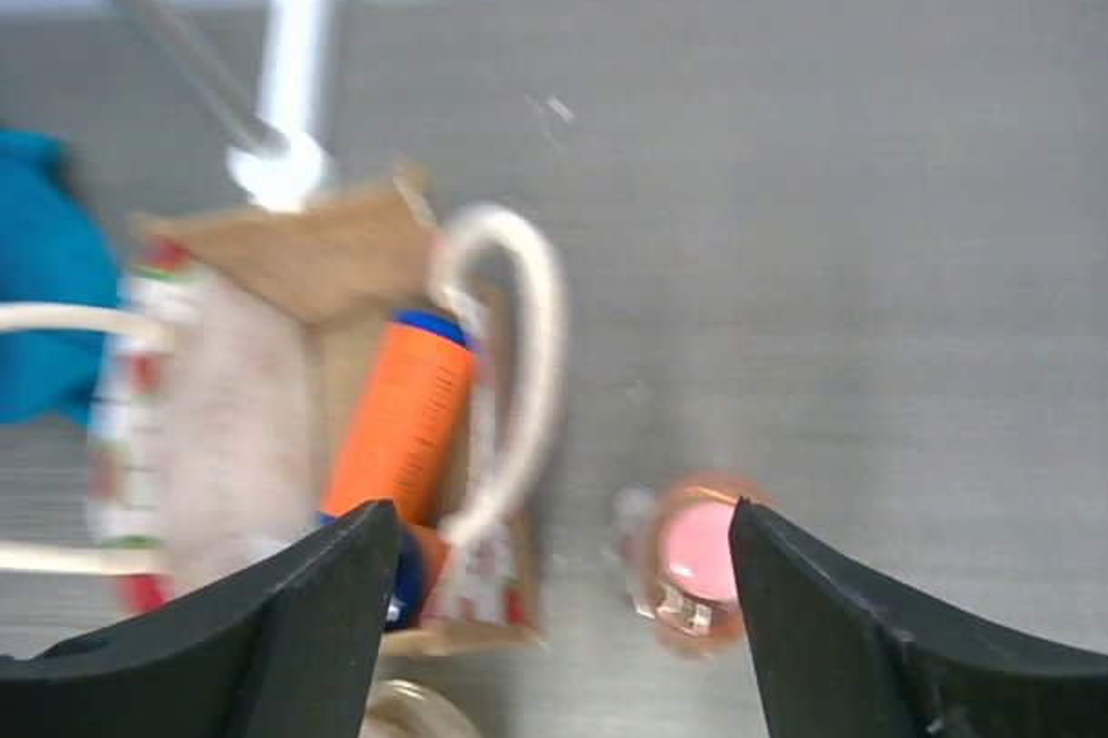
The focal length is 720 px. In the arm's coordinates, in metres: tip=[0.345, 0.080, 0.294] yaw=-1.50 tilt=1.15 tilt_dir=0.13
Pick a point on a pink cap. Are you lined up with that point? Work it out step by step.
Pink cap: pixel (694, 542)
Spot straight below the gripper: (634, 589)
Error right in the image ≈ 0.029 m
Error up in the image ≈ 0.003 m
Image right, in the arm's axes = (cos(yaw), sin(yaw)) = (cos(-1.50), sin(-1.50)) = (0.071, -0.997)
Image up, in the arm's axes = (-sin(yaw), cos(yaw)) = (0.997, 0.071)
Move = error right × image right + error up × image up = 0.029 × (0.071, -0.997) + 0.003 × (0.997, 0.071) = (0.005, -0.029) m
Target = tip + move = (0.345, 0.080) + (0.005, -0.029) = (0.350, 0.051) m
Distance to move = √(0.005² + (-0.029)²) = 0.029 m
Lined up (within 0.02 m)? 0.029 ≥ 0.02, so no
